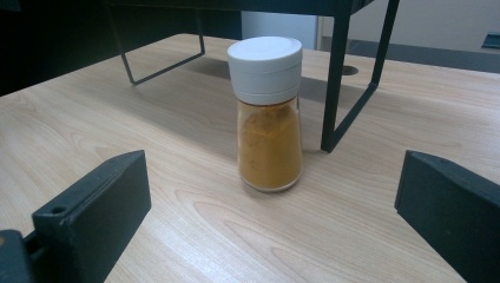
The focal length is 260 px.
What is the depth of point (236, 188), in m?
0.293
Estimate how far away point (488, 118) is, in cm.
36.3
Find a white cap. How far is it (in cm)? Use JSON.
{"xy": [264, 60], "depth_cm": 19.4}
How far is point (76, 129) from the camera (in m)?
0.422
